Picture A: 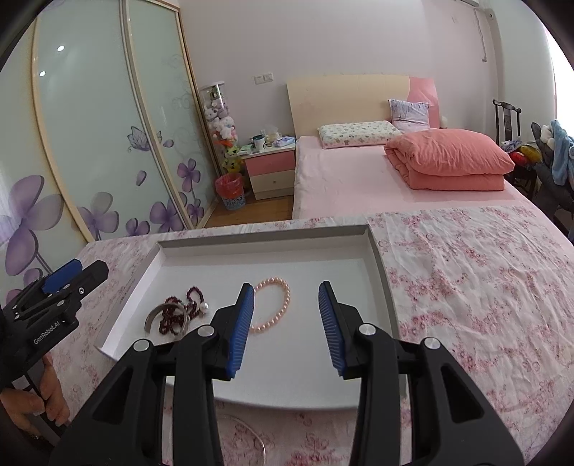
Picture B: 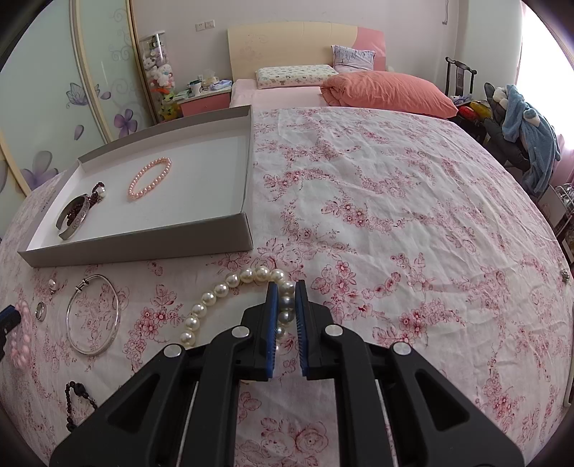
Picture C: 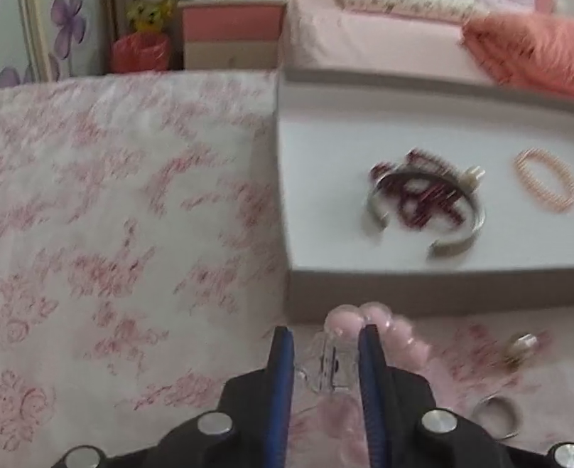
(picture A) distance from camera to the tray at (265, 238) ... 30.0 cm
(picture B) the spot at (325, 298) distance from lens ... 12.7 cm
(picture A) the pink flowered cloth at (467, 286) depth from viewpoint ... 19.2 cm
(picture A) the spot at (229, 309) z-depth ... 9.1 cm
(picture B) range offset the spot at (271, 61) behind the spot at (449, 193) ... 138.0 cm
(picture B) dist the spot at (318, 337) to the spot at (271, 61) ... 218.9 cm
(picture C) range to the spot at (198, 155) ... 29.1 cm
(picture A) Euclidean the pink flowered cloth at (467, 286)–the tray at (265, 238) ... 27.2 cm
